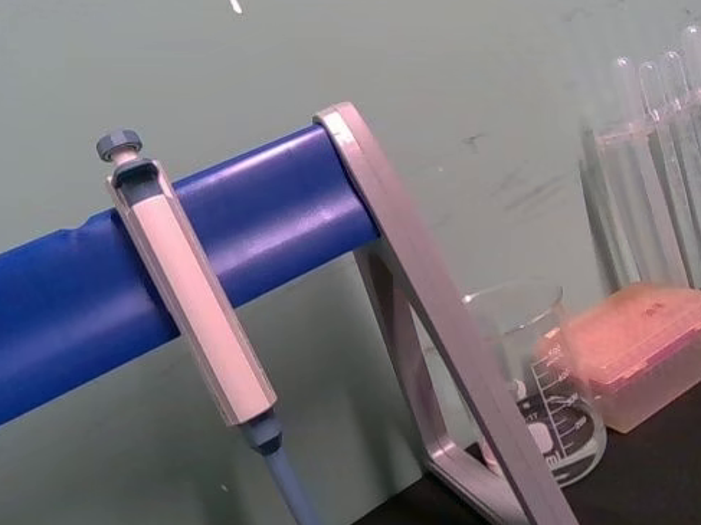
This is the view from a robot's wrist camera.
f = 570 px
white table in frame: No.
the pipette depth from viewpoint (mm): 241
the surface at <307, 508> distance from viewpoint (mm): 270
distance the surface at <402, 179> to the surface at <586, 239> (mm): 213
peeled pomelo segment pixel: Peeled pomelo segment not visible.
